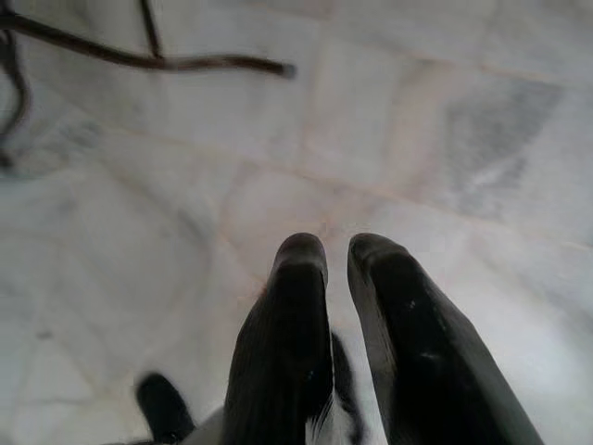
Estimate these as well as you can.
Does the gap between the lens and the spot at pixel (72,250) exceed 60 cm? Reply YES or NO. YES
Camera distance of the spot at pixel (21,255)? About 0.837 m from the camera.
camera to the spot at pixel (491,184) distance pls I'd say 0.624 m.
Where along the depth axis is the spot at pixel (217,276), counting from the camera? It's 0.685 m away.
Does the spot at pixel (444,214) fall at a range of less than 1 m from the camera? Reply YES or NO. YES
